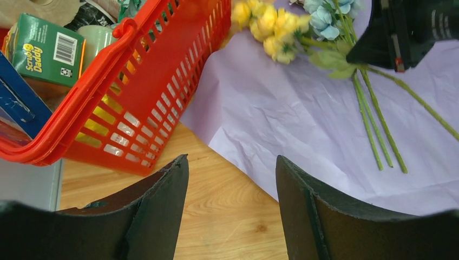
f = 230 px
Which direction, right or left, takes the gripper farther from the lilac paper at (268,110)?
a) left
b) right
a)

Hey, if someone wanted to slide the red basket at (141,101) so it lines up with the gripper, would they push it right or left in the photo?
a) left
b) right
b)

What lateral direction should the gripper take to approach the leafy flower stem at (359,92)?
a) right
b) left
a)

